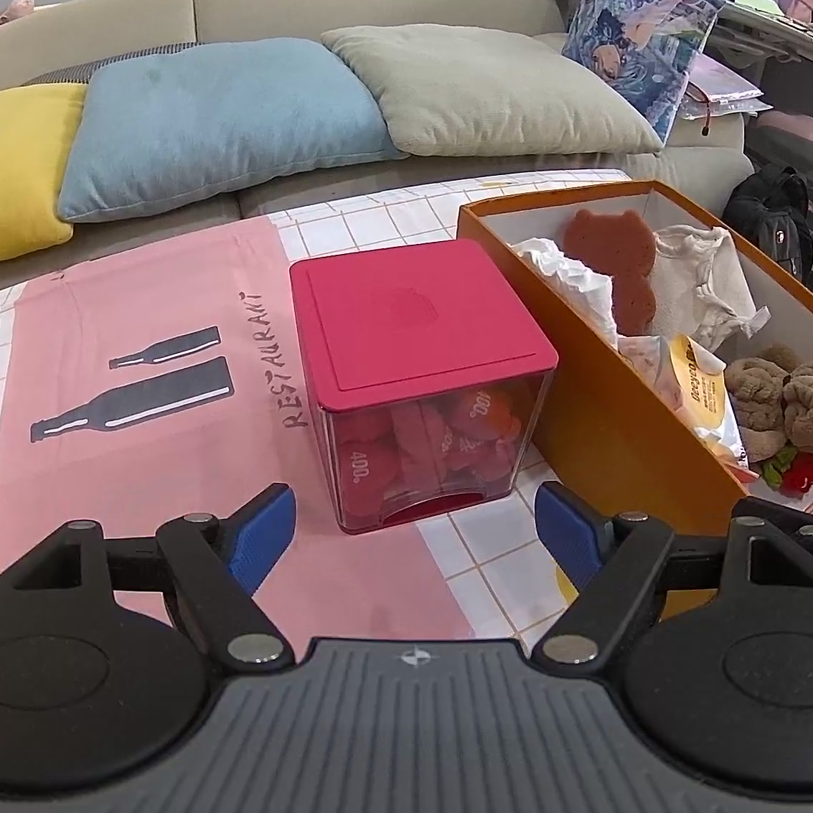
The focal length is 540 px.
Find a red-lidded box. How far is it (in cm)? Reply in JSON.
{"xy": [430, 367], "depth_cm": 24.8}
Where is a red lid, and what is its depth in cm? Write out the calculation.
Location: (410, 321)
Opposite edges: (302, 339), (519, 300)
Apparent size = sqrt((519 - 302)^2 + (339 - 300)^2) = 220 px
True size ≈ 11.7 cm
Depth = focal length * true size / apparent size = 540 * 11.7 / 220 = 28.7 cm
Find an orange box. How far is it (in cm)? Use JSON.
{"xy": [610, 438], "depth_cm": 28.2}
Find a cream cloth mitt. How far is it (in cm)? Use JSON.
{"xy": [701, 292], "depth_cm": 36.3}
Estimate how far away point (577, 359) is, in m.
0.29
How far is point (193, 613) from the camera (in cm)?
6.6
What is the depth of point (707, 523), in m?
0.23
